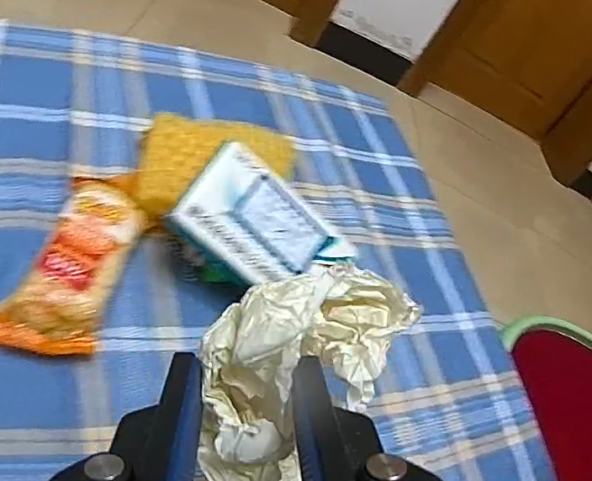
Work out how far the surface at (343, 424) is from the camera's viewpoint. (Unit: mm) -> 91 mm.
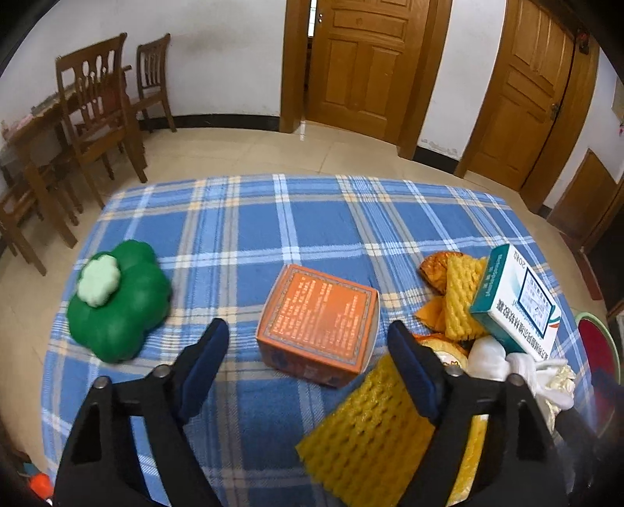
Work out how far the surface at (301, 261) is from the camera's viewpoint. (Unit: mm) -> 178 mm.
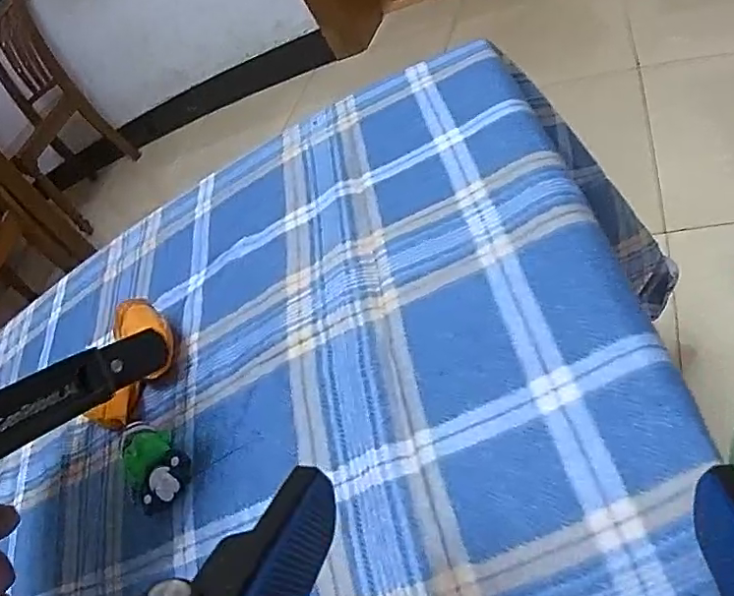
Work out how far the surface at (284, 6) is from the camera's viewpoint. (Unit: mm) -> 1751 mm.
